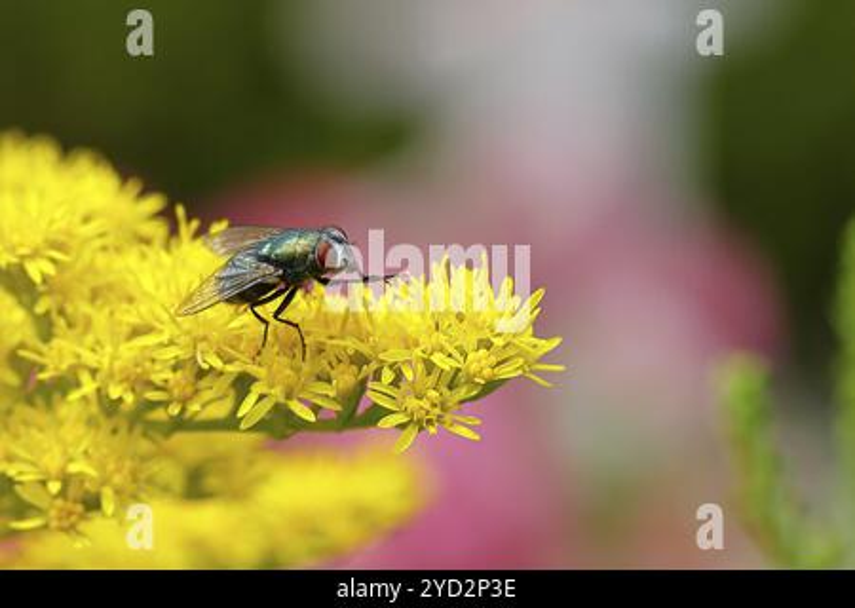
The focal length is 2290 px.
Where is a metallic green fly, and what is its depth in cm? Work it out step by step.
Location: (272, 268)
Opposite edges: (181, 303), (392, 276)
Size in the image = sqrt((392 - 181)**2 + (303 - 276)**2) = 213 px
True size ~ 1.2 cm
Depth = focal length * true size / size in the image = 2290 * 1.2 / 213 = 12.9 cm
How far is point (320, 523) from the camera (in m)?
0.141
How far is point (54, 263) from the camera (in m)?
0.126
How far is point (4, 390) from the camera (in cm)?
12.5
